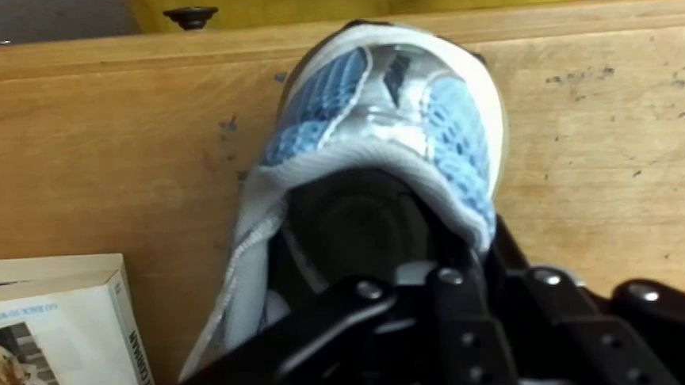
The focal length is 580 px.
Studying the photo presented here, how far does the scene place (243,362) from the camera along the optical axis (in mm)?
98

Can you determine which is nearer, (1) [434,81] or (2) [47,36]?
(1) [434,81]

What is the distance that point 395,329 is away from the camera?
120 millimetres

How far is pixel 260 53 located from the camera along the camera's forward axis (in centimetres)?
25.6

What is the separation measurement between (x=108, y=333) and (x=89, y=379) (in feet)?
0.073

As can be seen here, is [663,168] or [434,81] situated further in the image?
[663,168]

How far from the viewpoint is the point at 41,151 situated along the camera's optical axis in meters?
0.264

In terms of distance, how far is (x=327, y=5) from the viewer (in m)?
0.478

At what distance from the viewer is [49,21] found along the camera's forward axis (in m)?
0.947

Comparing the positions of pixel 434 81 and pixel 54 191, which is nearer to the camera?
pixel 434 81

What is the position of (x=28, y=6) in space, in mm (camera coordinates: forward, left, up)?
(943, 500, 298)

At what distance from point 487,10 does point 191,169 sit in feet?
0.495

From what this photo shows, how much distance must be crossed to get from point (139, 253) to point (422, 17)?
0.557 feet

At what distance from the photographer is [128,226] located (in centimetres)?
27.4

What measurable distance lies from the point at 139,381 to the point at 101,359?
0.018m

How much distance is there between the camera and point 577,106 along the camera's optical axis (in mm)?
261

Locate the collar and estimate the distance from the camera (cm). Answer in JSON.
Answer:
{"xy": [456, 213], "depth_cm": 13.8}

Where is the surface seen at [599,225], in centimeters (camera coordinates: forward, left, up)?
(27.6, -12.3, -1.6)
